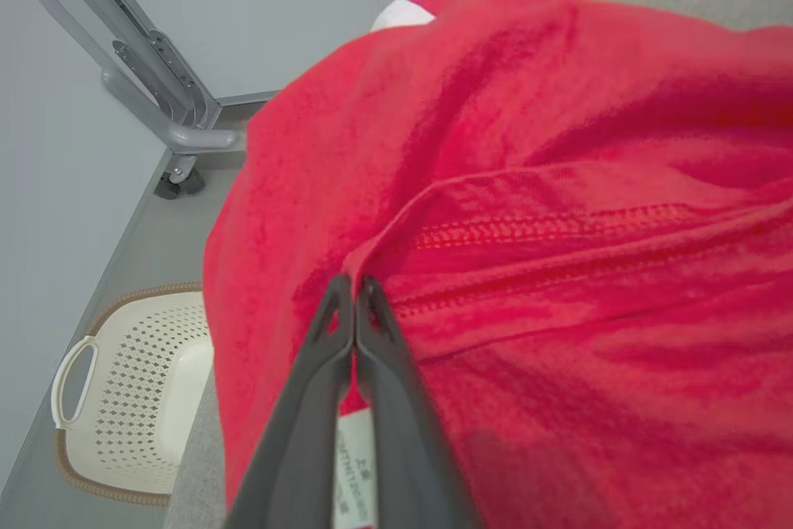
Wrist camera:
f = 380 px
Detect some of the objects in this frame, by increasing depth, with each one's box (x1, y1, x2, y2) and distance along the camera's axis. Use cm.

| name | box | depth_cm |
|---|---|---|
| white plastic laundry basket | [51, 283, 213, 505] | 52.8 |
| gray metal wheeled stand | [40, 0, 245, 199] | 72.5 |

